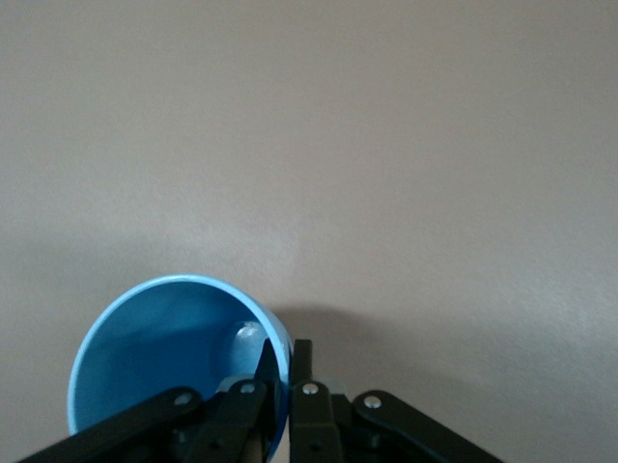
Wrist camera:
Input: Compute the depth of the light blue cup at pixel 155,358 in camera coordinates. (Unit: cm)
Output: 16.6
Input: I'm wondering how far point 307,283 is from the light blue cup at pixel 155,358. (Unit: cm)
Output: 10.2
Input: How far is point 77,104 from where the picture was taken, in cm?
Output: 27.8
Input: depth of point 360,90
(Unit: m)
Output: 0.253
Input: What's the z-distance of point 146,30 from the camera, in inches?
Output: 11.0
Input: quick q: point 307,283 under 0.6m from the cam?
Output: yes
